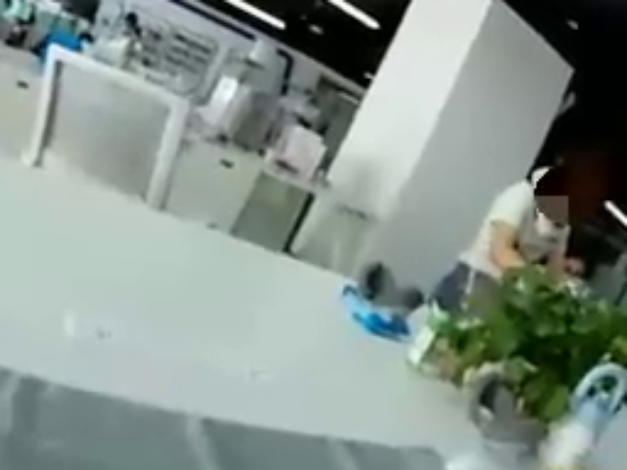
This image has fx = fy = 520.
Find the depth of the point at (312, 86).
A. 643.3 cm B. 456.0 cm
A
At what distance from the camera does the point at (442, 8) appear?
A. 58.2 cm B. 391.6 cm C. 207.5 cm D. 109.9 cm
B
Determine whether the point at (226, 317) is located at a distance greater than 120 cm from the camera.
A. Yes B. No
B
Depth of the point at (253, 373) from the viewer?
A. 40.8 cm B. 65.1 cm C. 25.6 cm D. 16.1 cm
B
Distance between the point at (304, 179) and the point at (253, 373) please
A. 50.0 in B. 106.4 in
B
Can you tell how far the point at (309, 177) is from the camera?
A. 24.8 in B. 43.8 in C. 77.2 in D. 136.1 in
D
